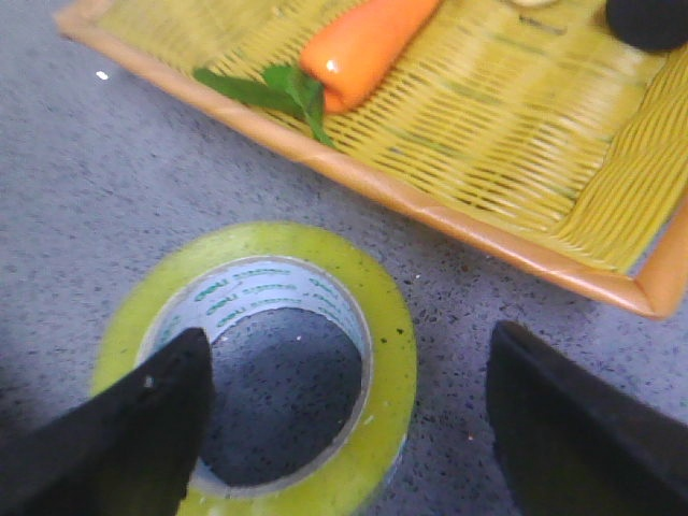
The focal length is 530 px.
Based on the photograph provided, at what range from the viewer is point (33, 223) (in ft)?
0.883

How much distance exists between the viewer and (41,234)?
0.266m

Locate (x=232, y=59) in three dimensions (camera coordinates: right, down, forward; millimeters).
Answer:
(-64, -101, 305)

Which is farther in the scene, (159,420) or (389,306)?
(389,306)

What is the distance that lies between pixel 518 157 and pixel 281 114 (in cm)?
11.9

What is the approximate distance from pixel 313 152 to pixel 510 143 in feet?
0.383

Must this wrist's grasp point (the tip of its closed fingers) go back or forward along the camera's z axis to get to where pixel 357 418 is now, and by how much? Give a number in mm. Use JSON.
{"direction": "forward", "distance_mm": 51}

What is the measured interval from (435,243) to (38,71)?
0.261 metres

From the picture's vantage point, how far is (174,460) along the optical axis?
0.292 feet

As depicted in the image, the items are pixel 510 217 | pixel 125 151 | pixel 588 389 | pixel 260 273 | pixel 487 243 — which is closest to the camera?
pixel 588 389

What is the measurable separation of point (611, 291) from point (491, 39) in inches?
7.39

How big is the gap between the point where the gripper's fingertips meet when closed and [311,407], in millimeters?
107

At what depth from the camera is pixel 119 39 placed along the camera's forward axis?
0.238 meters

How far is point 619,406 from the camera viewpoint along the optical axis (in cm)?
8.0

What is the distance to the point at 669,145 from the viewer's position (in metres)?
0.231

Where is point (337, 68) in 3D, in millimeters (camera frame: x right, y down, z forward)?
(-4, -80, 253)

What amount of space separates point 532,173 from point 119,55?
196 mm

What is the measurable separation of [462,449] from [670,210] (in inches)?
4.66

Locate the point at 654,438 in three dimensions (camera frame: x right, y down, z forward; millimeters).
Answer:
(41, 27, 71)

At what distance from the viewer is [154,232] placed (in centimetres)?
26.1

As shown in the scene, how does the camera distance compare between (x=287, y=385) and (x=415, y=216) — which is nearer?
(x=415, y=216)

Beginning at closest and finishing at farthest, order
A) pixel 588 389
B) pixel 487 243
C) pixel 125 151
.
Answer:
pixel 588 389
pixel 487 243
pixel 125 151

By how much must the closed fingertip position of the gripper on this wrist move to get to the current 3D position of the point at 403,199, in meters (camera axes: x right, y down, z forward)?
(0.021, -0.046, 0.070)

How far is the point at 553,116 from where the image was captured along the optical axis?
0.894 feet

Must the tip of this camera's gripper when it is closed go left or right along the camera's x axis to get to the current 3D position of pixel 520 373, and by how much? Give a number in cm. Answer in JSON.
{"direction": "right", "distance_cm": 3.1}

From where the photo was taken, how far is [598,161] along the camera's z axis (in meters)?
0.259
